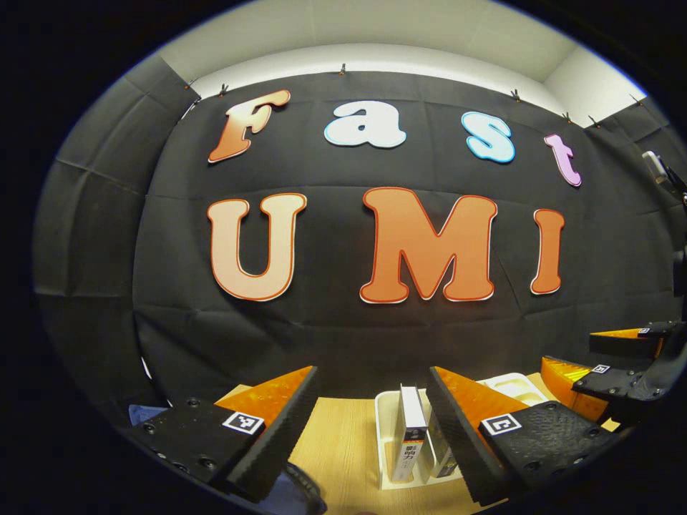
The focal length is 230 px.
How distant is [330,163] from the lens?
58.3cm

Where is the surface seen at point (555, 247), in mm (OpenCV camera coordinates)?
(676, -46, 500)

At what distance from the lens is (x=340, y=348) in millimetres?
595

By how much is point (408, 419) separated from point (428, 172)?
0.630m

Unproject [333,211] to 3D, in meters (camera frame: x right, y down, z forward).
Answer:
(-0.026, -0.135, 0.580)

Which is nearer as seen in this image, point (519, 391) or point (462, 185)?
point (519, 391)

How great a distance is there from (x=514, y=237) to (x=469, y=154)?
311mm

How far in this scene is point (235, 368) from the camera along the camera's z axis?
654 millimetres

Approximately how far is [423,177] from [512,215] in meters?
0.295

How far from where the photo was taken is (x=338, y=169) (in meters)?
0.580

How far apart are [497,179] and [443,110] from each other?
0.318 m

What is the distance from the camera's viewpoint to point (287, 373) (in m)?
0.629

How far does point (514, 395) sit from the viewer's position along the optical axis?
1.011 feet

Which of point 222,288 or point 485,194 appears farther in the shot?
point 222,288

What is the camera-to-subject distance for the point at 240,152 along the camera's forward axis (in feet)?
2.043

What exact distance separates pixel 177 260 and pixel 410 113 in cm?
91.9

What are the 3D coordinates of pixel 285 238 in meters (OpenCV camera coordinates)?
(-0.153, -0.057, 0.590)

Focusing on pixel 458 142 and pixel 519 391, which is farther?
pixel 458 142

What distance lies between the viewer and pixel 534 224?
20.18 inches

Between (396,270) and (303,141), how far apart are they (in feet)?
1.641

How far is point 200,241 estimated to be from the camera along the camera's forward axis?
63.3cm
